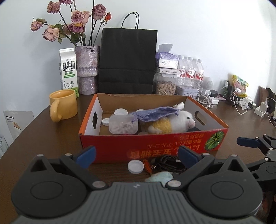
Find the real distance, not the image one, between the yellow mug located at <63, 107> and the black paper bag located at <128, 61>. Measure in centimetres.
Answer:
around 34.3 centimetres
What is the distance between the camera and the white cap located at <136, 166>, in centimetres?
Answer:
around 22.4 centimetres
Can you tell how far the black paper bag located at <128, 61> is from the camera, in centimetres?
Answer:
around 54.3 centimetres
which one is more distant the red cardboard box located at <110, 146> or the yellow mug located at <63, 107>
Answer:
the yellow mug
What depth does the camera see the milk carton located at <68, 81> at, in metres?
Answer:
around 0.493 metres
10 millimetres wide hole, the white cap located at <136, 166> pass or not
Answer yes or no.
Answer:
no
